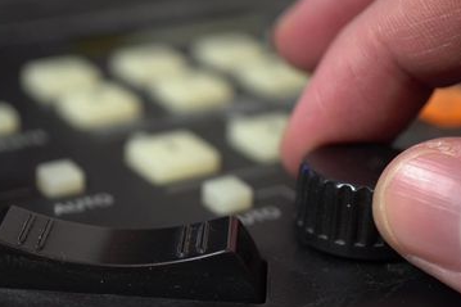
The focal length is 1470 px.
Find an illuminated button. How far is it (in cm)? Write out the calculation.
Pixel: (171, 157)
Edges: (126, 156), (218, 158)
Size in pixels = √((218 - 126)² + (158 - 156)²) = 92 px
Physical size ≈ 1.5 cm
Distance from the camera = focal length · physical size / size in pixels = 1470 · 1.5 / 92 = 24.0 cm
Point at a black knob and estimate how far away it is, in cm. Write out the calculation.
Pixel: (342, 201)
Edges: (342, 256), (343, 145)
Size in pixels = √((343 - 342)² + (256 - 145)²) = 111 px
Physical size ≈ 1.6 cm
Distance from the camera = focal length · physical size / size in pixels = 1470 · 1.6 / 111 = 21.2 cm
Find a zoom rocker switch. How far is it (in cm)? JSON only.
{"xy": [118, 260], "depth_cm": 20.1}
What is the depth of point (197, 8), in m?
0.327
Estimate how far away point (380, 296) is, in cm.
20.3
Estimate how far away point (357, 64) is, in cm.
23.6
